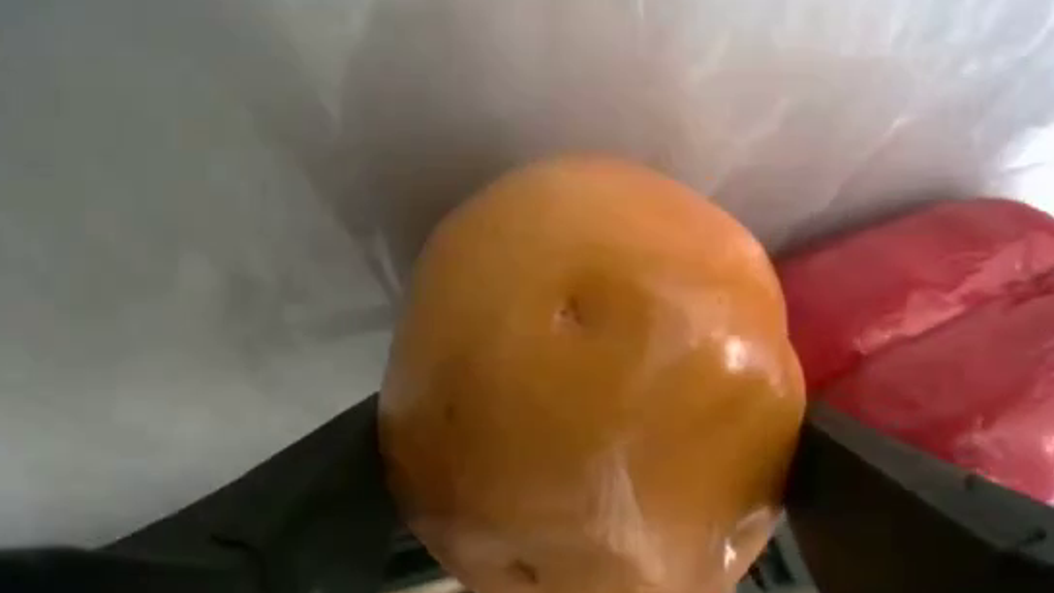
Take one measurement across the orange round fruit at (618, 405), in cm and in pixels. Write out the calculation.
Real span ~ 5.8 cm
Endpoints: (392, 347), (793, 451)
Apparent span = sqrt((793 - 392)**2 + (451 - 347)**2) = 414 px
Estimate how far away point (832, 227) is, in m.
0.13
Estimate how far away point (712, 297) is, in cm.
7.8
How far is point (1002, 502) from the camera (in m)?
0.07
